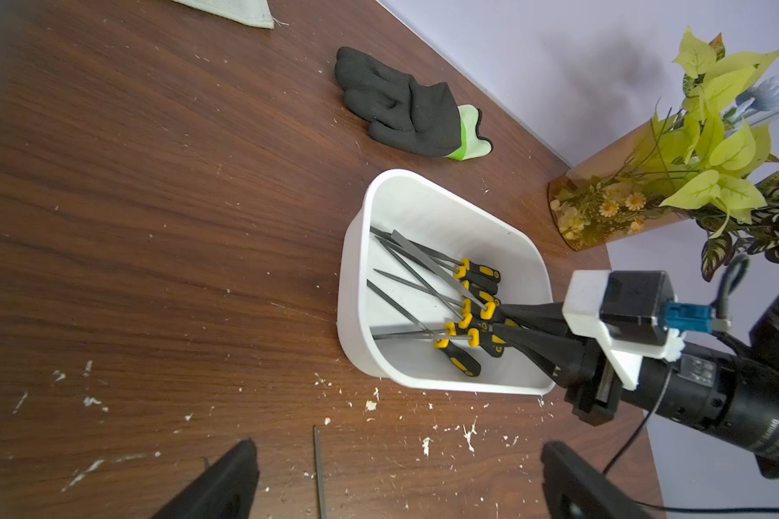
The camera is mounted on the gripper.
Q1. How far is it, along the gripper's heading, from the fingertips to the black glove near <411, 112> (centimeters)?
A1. approx. 33.5 cm

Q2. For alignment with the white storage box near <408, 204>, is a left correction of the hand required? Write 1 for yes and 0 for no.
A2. 0

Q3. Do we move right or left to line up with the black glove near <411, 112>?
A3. right

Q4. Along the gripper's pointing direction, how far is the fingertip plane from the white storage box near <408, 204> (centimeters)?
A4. approx. 21.4 cm

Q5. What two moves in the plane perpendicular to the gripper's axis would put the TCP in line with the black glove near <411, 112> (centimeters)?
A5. right: 1.8 cm; up: 10.0 cm

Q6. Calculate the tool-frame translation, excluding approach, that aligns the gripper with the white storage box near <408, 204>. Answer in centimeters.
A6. right: 1.2 cm; up: 2.4 cm

